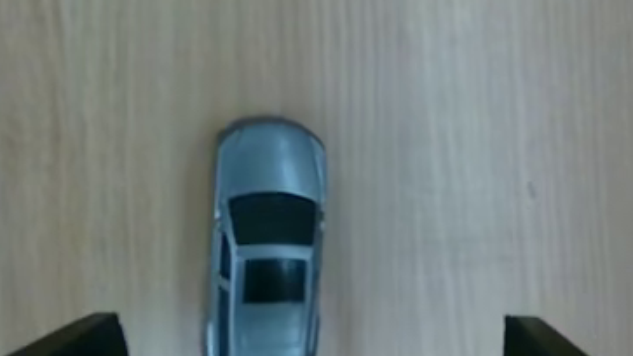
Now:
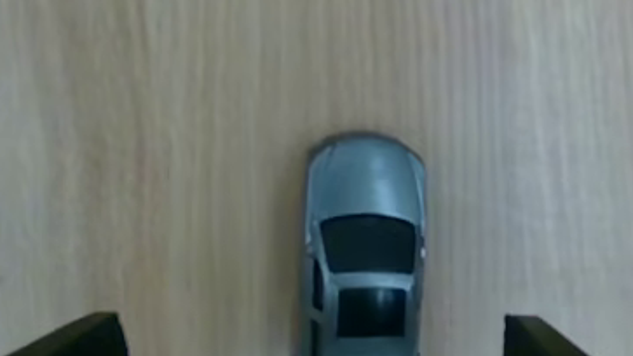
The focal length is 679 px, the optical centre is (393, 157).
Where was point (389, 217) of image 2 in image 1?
[292, 195]
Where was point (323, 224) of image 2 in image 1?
[231, 201]
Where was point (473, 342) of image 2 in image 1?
[368, 305]
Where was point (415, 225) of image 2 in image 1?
[316, 202]
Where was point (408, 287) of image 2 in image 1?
[309, 257]
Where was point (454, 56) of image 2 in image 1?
[354, 47]
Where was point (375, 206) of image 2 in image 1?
[280, 185]
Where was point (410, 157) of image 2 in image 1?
[312, 140]
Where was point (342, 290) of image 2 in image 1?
[248, 261]
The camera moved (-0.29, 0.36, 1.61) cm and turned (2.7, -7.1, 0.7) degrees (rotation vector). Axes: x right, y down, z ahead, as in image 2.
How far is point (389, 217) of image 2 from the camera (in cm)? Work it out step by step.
In image 1: (292, 195)
Lens distortion: small
Without the rotation = (292, 195) rotated by (-2.7, 7.1, -0.7) degrees = (377, 227)
Disparity in x = 377 - 389 = -12 px
Pixels from centre = 377 - 393 = -16 px
Depth = (focal length * move right - pixels from centre * move ahead) / disparity = (679 * (-0.29) - (-16) * 1.61) / (-12) = (-196.91 - (-25.76)) / (-12) = -171.15 / (-12) = 14.3 cm
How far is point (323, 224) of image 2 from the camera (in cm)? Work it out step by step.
In image 1: (231, 201)
Lens distortion: small
Without the rotation = (231, 201) rotated by (-2.7, 7.1, -0.7) degrees = (318, 233)
Disparity in y = 233 - 224 = 9 px, too small to triangulate
Depth ≈ 13.8 cm
